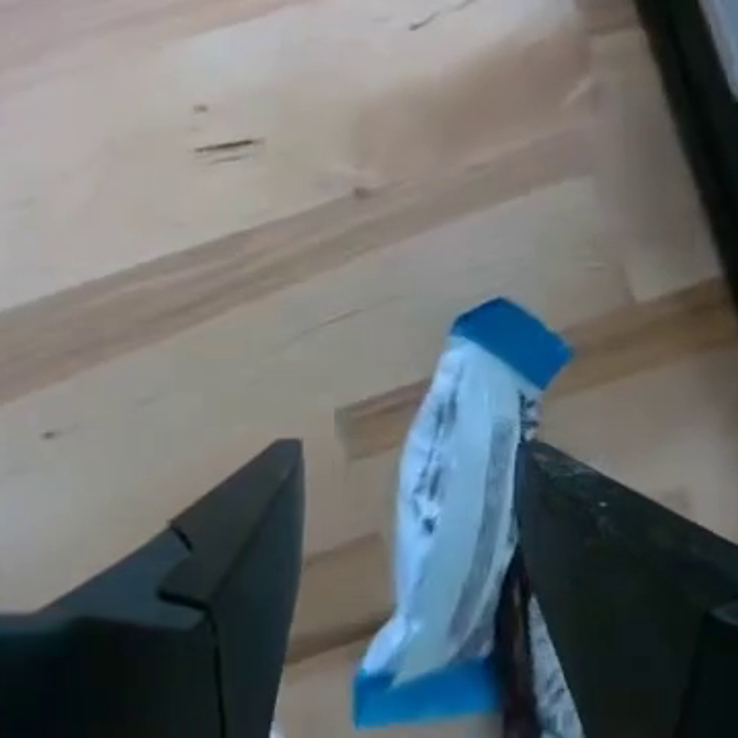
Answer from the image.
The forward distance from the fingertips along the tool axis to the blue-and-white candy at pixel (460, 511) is 0.5 inches.
